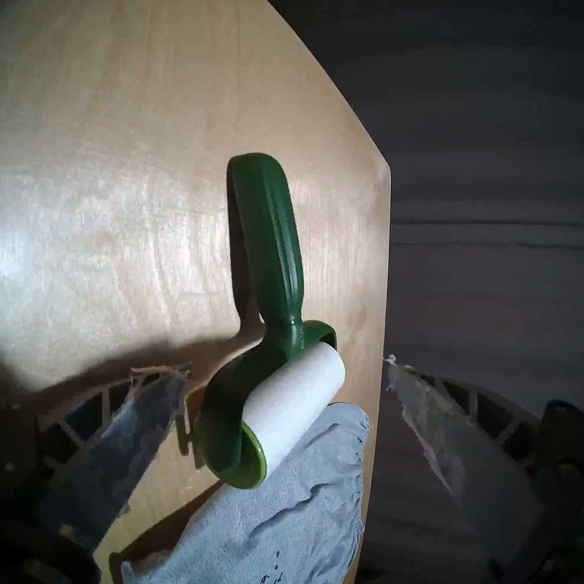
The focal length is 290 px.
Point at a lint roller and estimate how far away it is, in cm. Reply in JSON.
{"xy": [268, 394], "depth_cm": 13.6}
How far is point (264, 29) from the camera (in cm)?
16.0
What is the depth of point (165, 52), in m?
0.10
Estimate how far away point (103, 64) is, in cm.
8.3
